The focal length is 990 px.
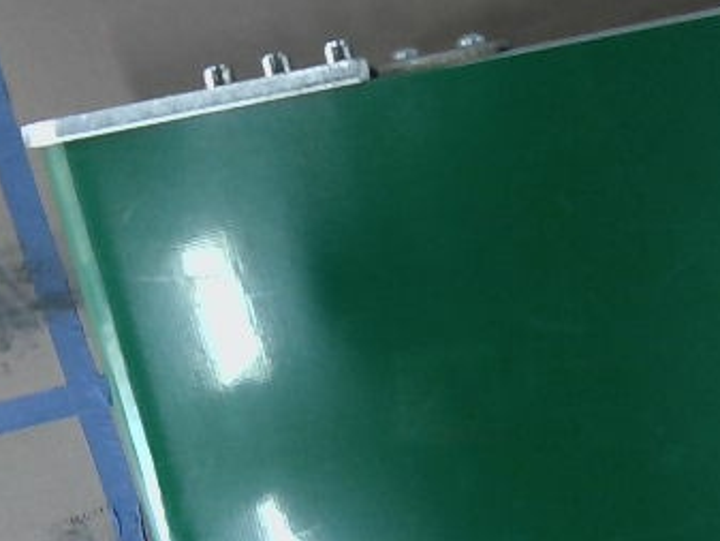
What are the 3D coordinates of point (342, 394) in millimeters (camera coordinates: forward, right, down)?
(246, -4, 31)

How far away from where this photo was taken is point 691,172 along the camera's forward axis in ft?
0.768

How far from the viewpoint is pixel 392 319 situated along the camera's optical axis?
242mm

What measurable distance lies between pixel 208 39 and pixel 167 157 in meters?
0.077

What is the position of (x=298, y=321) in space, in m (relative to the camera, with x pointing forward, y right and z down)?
(0.243, -0.015, 0.013)

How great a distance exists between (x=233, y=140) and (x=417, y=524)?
4.17 inches

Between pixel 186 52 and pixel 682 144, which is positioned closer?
pixel 682 144

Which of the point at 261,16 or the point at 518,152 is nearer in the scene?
the point at 518,152

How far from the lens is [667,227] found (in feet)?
0.776

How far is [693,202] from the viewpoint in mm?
235

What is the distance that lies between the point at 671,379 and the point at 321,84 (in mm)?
112

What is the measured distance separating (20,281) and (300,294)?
11.6cm

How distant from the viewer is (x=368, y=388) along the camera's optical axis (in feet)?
0.805

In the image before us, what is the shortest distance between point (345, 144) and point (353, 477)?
0.083 meters

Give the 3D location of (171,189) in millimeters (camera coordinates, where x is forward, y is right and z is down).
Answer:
(237, -43, -19)

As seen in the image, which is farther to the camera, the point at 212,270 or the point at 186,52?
the point at 186,52

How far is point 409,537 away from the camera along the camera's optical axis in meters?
0.251

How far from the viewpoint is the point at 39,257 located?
31.3cm

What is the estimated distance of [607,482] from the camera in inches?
9.74

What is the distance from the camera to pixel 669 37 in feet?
0.750

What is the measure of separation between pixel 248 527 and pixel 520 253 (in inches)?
3.84
